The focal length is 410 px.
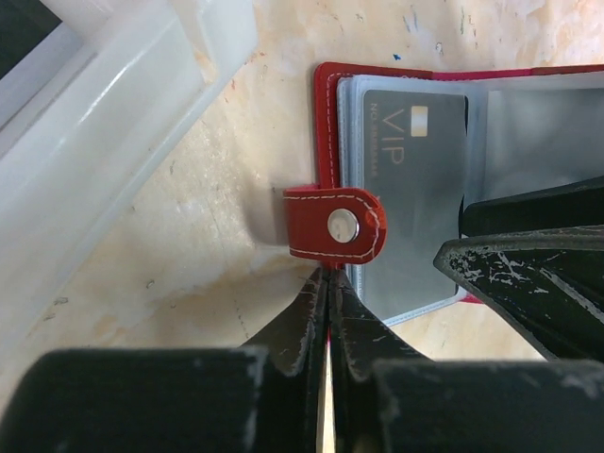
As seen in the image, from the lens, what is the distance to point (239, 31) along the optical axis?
0.277ft

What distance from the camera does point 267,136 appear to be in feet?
0.44

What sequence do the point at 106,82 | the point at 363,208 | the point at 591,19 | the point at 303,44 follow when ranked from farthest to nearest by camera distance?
the point at 591,19
the point at 303,44
the point at 363,208
the point at 106,82

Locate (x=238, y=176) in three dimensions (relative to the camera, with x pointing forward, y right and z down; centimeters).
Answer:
(13.2, -2.0, -1.6)

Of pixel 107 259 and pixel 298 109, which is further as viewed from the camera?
pixel 298 109

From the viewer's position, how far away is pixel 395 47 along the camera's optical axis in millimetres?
158

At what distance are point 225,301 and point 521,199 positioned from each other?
119 millimetres

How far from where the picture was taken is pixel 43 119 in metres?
0.07

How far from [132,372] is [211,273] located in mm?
101

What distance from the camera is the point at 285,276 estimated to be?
0.15 meters

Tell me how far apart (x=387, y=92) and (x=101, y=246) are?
0.338 ft

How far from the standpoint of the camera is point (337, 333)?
88mm

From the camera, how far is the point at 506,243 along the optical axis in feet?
0.42

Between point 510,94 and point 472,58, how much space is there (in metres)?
0.03

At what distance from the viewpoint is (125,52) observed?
70mm

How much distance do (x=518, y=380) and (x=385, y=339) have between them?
5.5 cm

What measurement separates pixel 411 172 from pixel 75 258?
11.4cm

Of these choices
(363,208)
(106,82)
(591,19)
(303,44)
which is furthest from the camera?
(591,19)

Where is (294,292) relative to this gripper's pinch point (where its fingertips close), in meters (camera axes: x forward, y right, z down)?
(0.001, -0.012, 0.005)

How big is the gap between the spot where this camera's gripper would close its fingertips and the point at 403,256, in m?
0.03

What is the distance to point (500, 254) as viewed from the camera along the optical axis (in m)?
0.13

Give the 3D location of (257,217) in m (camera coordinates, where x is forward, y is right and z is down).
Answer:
(0.138, -0.015, -0.003)

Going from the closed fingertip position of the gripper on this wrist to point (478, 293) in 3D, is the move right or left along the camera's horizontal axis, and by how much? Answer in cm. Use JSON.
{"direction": "right", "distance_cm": 5.4}

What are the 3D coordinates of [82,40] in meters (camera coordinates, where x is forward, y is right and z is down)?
(0.103, -0.054, -0.046)

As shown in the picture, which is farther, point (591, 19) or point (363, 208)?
point (591, 19)

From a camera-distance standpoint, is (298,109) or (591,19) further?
(591,19)

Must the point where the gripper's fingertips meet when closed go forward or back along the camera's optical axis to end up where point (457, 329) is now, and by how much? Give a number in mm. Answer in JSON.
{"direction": "forward", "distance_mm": 56}
